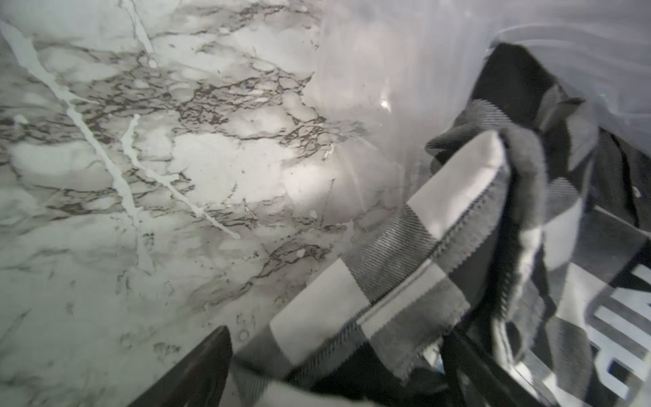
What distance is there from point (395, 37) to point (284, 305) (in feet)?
0.715

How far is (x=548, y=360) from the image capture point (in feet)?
0.469

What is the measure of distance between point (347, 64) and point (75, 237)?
0.182 m

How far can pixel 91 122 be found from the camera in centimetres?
10.8

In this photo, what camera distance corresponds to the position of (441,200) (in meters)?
0.073

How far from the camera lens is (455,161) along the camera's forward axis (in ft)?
0.254

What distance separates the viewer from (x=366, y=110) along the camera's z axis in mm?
169

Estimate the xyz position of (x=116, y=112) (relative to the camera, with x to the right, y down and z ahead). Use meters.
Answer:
(-0.108, -0.044, 0.113)

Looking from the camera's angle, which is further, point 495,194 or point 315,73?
point 315,73

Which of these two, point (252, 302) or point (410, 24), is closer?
point (252, 302)

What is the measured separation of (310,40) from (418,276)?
0.167 metres

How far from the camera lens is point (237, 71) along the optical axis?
14.0 centimetres

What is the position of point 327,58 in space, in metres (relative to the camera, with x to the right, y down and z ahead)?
(-0.004, -0.102, 0.166)

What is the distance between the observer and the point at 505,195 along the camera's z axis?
0.073 meters

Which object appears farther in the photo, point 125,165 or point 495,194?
point 125,165

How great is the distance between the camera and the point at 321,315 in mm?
80

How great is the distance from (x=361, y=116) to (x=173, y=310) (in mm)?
155

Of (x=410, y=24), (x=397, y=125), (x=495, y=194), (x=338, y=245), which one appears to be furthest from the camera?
(x=410, y=24)

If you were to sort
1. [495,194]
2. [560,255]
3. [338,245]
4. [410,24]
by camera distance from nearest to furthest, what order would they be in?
[495,194] → [560,255] → [338,245] → [410,24]

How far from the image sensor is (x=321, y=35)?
16.9 cm

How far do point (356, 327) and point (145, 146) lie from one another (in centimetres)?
12.8

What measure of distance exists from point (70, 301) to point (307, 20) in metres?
0.202

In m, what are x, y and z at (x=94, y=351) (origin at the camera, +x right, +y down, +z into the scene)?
(-0.098, 0.055, 0.093)
